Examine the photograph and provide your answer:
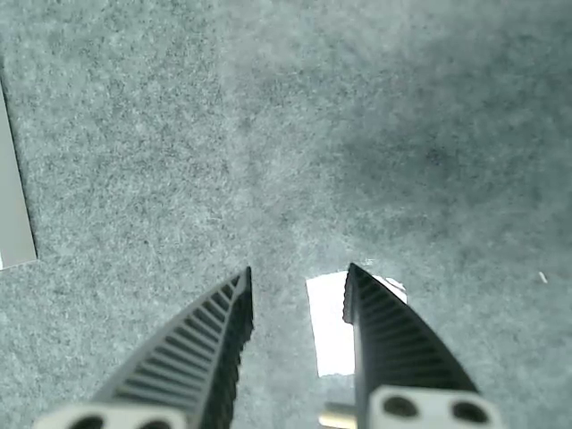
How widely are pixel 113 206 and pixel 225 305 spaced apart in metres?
0.130

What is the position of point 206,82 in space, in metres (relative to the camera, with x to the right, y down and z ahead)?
(-0.036, -0.061, 0.186)

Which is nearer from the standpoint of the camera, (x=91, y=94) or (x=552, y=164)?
(x=552, y=164)

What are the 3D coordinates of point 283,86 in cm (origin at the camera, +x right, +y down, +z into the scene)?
(0.0, -5.6, 17.4)

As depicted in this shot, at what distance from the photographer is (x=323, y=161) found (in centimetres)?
17.2

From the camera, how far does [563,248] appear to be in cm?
14.6

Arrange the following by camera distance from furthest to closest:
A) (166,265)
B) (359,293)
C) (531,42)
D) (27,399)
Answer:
(27,399), (166,265), (531,42), (359,293)

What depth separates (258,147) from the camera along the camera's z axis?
0.182 meters

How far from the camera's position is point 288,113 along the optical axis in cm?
17.5

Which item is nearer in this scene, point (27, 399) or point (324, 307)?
point (324, 307)

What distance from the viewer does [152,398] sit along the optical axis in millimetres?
77

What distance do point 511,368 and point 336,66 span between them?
0.138 meters

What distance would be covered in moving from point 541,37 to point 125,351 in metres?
0.240

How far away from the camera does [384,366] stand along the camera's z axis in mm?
84

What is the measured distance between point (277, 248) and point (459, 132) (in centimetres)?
9.0

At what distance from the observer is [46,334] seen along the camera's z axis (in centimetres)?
24.5

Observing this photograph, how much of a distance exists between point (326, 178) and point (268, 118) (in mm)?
37

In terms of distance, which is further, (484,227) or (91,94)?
(91,94)

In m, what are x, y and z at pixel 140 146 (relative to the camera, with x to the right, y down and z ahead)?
(-0.072, -0.035, 0.203)

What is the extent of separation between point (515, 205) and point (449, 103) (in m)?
0.045

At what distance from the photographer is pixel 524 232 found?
0.150m

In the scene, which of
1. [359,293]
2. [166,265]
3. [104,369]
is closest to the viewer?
[359,293]

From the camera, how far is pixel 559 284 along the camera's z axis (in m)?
0.148
